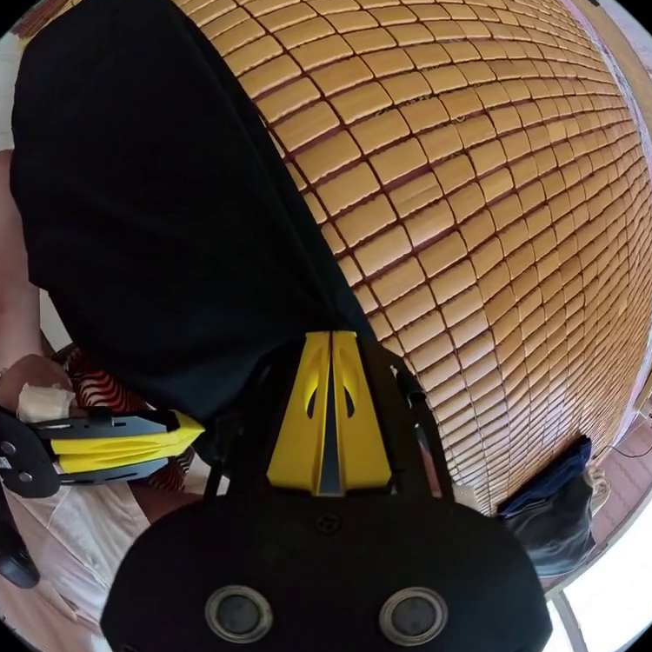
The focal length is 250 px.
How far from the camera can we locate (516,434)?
1.002 ft

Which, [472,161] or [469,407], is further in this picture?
[469,407]

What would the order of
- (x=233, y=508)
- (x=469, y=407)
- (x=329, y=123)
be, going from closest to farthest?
(x=233, y=508) → (x=329, y=123) → (x=469, y=407)

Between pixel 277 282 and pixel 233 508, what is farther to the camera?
pixel 277 282

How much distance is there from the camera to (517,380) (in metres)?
0.257

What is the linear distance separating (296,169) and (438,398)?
252 millimetres

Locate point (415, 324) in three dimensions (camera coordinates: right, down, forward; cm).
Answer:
(7.8, -0.1, 20.4)

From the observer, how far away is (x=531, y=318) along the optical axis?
22.6cm

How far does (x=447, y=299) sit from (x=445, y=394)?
107 millimetres

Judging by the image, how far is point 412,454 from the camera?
0.205 ft

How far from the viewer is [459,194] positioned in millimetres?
167

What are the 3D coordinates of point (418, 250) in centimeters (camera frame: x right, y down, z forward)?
(7.3, -6.0, 18.1)

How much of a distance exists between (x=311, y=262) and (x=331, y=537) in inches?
6.26

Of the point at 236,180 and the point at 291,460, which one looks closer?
the point at 291,460

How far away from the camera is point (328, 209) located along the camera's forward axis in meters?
0.165

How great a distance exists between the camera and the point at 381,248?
0.178 m

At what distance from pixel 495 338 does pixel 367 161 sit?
21.2 cm

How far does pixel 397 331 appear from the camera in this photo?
206 millimetres

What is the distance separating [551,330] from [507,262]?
0.145 m

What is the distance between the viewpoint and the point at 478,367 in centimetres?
23.4

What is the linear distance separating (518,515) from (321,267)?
801 mm

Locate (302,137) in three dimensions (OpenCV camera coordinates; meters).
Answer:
(-0.017, -0.132, 0.143)

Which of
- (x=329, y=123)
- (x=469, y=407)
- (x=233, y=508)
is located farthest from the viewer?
(x=469, y=407)
